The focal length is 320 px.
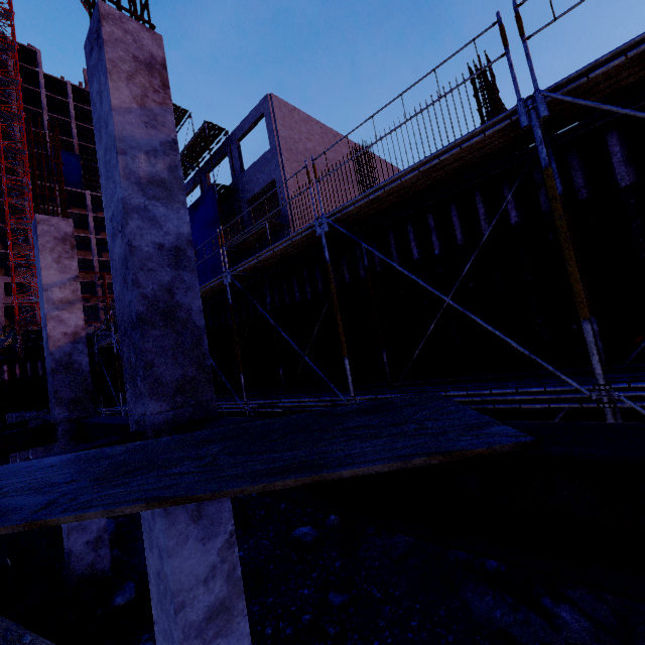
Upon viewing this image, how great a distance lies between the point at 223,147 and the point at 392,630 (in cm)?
2402

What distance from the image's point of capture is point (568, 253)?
4.16 metres

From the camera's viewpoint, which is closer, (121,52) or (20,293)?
(121,52)

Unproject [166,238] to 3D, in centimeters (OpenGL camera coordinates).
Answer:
(-152, 82, -316)

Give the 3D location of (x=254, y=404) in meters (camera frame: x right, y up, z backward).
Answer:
(-1.92, -2.32, -9.10)

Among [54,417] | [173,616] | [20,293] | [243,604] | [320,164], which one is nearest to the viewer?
[173,616]

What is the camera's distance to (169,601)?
2.69m

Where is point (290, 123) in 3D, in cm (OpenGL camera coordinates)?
(-185, 1157, -1875)

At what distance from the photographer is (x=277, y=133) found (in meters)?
17.8

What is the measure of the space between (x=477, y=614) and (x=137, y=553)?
8438mm

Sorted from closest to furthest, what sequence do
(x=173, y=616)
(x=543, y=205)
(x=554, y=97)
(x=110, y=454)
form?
1. (x=110, y=454)
2. (x=173, y=616)
3. (x=554, y=97)
4. (x=543, y=205)

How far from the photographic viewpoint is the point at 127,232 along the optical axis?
9.53 ft

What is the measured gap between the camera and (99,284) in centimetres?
5469

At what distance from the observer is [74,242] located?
685 cm

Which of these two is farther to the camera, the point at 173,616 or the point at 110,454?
the point at 173,616

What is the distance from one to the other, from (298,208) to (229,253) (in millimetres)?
5292

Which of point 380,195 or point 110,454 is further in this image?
point 380,195

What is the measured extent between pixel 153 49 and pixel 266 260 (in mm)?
6025

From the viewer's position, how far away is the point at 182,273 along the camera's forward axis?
321 cm

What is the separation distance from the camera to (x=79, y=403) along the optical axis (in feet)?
21.0

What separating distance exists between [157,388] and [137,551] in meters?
8.84

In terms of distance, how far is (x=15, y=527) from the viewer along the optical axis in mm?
1097

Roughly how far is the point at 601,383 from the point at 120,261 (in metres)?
5.64
